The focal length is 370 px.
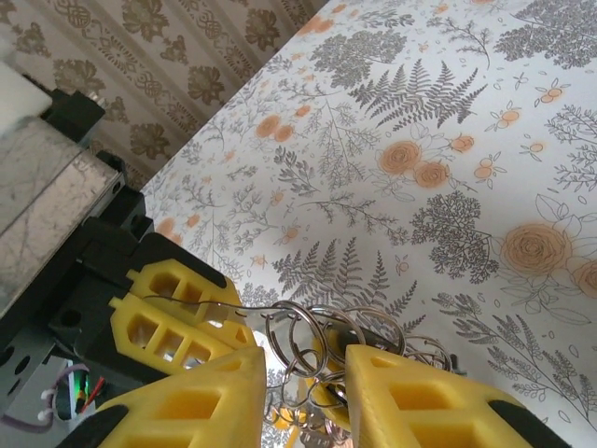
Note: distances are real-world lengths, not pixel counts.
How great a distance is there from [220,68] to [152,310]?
60.1cm

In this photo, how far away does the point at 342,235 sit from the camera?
0.340m

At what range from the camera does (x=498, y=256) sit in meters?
0.259

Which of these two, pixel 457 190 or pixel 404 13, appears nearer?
pixel 457 190

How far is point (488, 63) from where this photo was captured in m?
0.357

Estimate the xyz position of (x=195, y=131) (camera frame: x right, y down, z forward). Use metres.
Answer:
(-0.197, -0.172, 0.678)

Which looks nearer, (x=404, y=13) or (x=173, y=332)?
(x=173, y=332)

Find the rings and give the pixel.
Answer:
(312,341)

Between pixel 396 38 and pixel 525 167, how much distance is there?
10.27 inches

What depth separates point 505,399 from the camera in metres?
0.064

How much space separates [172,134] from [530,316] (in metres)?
0.615

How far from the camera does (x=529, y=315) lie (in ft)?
0.758

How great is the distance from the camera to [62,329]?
0.121 meters

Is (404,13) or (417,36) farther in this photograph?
(404,13)

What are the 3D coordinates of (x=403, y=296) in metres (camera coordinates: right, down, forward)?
(0.079, 0.056, 0.280)

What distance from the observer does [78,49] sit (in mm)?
528

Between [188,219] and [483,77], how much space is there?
0.379 metres

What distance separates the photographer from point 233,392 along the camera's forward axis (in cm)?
6.8
